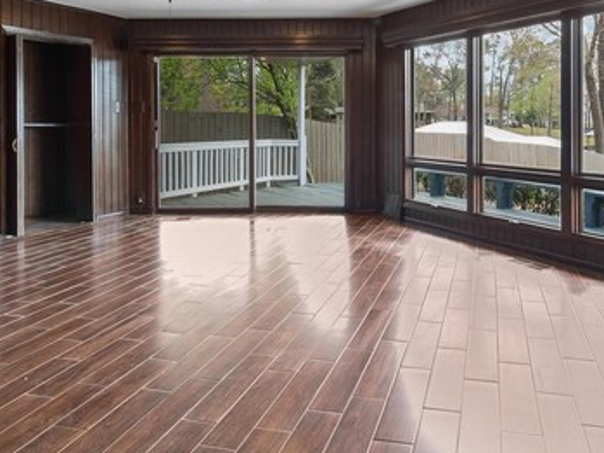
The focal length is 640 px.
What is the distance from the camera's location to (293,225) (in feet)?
24.4

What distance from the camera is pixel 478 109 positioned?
6.42 meters

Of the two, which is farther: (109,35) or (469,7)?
(109,35)

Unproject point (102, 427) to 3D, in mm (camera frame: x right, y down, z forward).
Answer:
(-736, 752, 2486)

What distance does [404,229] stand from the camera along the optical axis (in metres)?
7.13

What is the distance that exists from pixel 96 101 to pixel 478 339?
19.7 feet

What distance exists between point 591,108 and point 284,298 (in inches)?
120

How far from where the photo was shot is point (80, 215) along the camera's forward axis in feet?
26.3

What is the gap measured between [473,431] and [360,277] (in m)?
2.53

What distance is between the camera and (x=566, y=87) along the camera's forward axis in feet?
17.3

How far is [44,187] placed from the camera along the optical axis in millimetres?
8277

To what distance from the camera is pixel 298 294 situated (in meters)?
4.37

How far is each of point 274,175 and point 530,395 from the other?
8.80 meters

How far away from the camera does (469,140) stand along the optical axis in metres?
6.49

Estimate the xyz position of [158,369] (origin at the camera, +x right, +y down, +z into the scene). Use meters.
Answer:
(-0.66, 0.67, 3.08)

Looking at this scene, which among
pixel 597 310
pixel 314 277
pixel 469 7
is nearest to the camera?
pixel 597 310

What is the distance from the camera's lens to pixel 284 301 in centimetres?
421

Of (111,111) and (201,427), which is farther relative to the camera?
(111,111)

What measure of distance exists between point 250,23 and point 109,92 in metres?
1.93

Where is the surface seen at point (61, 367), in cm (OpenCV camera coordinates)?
(-112, 66, 313)

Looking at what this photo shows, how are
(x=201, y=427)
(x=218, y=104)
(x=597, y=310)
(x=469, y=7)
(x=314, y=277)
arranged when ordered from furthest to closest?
1. (x=218, y=104)
2. (x=469, y=7)
3. (x=314, y=277)
4. (x=597, y=310)
5. (x=201, y=427)

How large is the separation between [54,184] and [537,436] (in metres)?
7.38
